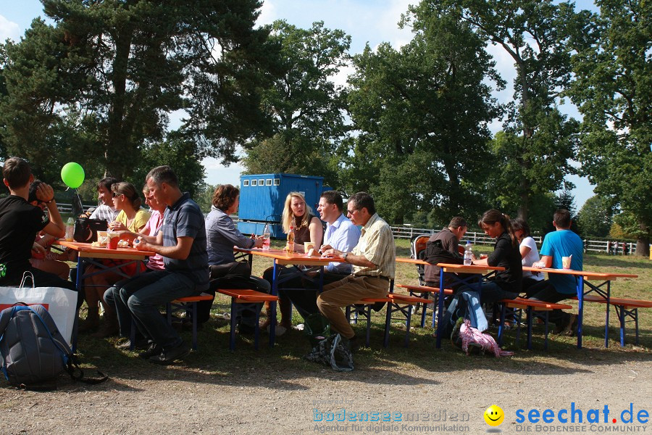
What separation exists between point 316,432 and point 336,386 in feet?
3.43

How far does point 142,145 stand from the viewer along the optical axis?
2291cm

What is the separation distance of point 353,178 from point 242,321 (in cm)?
3121

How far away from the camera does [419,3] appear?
33500mm

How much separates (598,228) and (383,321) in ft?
217

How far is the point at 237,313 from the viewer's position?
6.39 metres

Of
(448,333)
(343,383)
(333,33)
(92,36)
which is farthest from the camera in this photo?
(333,33)

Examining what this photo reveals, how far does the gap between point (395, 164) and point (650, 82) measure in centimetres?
1279

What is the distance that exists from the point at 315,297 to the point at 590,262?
20484 millimetres

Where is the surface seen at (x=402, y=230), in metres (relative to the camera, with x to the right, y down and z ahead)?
(4.87, 0.81, 38.44)

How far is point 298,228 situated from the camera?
22.2 feet

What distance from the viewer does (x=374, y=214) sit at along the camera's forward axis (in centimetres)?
579

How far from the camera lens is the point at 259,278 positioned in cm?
609

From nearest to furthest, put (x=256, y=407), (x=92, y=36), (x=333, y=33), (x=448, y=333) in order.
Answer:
(x=256, y=407) → (x=448, y=333) → (x=92, y=36) → (x=333, y=33)

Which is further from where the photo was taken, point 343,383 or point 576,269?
point 576,269

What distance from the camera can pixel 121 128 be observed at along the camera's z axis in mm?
21406

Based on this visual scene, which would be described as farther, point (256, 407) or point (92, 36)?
point (92, 36)

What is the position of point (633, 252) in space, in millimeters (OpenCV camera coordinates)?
(19487, 2226, 38250)

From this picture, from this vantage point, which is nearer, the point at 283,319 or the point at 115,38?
the point at 283,319

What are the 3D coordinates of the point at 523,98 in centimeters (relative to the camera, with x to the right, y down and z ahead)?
(1061, -637, 3244)

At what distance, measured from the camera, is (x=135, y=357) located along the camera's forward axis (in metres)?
5.00

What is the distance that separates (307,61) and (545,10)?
50.6ft

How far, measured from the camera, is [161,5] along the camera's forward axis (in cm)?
2058
